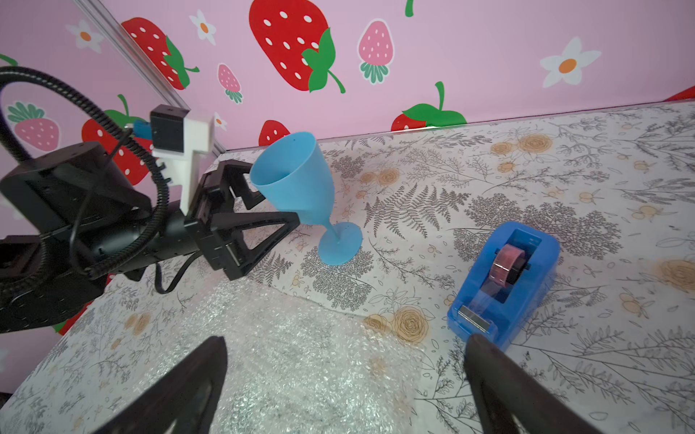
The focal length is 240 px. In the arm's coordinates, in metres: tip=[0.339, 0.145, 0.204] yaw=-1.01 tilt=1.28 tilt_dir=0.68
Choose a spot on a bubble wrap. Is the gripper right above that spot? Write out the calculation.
Bubble wrap: at (319, 374)
Going straight down, the gripper lands at: (422, 424)
Gap right in the picture ≈ -0.106 m
Gap up in the picture ≈ 0.045 m
Picture right, in the arm's axes = (cos(yaw), sin(yaw)) = (cos(-1.01), sin(-1.01)) = (0.532, -0.847)
Picture up, in the arm's axes = (-sin(yaw), cos(yaw)) = (0.847, 0.532)
Move = gap right · picture right + gap up · picture up = -0.106 · (0.532, -0.847) + 0.045 · (0.847, 0.532) = (-0.018, 0.114) m
Goal = tip + move = (0.339, 0.145) + (-0.018, 0.114) = (0.321, 0.259) m
Distance to move = √((-0.018)² + 0.114²) = 0.115 m
Lined up (within 0.02 m)? 0.115 ≥ 0.02, so no
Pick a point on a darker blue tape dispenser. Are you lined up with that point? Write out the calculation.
Darker blue tape dispenser: at (510, 279)
Going straight down, the gripper lands at: (422, 424)
Gap right in the picture ≈ 0.107 m
Gap up in the picture ≈ 0.088 m
Picture right, in the arm's axes = (cos(yaw), sin(yaw)) = (cos(-1.01), sin(-1.01)) = (0.532, -0.847)
Picture up, in the arm's axes = (-sin(yaw), cos(yaw)) = (0.847, 0.532)
Move = gap right · picture right + gap up · picture up = 0.107 · (0.532, -0.847) + 0.088 · (0.847, 0.532) = (0.131, -0.044) m
Goal = tip + move = (0.339, 0.145) + (0.131, -0.044) = (0.470, 0.101) m
Distance to move = √(0.131² + (-0.044)²) = 0.138 m
Lined up (within 0.02 m)? 0.138 ≥ 0.02, so no
